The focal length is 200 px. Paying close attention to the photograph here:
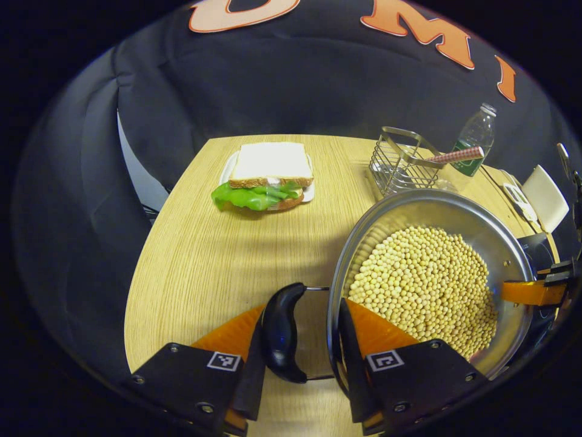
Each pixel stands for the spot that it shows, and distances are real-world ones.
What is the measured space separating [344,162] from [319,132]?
0.622 feet

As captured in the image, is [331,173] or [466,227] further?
[331,173]

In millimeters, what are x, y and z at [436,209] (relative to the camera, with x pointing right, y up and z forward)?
(163, 12, 173)

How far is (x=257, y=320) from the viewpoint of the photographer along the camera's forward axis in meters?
0.111

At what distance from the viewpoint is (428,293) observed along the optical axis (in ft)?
0.489

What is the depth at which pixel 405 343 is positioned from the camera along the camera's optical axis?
6.5 cm

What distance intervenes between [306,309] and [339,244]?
0.088 m

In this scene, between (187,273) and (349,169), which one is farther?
(349,169)

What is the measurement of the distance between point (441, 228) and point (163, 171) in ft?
2.057

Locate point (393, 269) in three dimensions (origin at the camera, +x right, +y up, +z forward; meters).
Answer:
(0.103, -0.058, 0.170)

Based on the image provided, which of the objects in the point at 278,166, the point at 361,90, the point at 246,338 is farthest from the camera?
the point at 361,90

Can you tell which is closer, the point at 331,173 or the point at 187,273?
the point at 187,273

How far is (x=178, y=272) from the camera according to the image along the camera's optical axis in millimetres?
182

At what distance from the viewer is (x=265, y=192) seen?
208 mm

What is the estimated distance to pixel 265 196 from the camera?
20.7 cm

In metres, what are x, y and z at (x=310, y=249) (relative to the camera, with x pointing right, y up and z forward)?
(0.020, -0.038, 0.205)

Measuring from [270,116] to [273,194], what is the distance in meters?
0.331

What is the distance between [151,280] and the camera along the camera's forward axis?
0.566 feet

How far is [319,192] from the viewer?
26.7 cm

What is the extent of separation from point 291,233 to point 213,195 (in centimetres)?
11.0

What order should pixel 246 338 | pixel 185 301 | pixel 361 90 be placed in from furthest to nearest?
pixel 361 90 → pixel 185 301 → pixel 246 338

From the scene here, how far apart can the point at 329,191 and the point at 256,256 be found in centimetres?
14.4

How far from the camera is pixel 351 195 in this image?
0.861ft
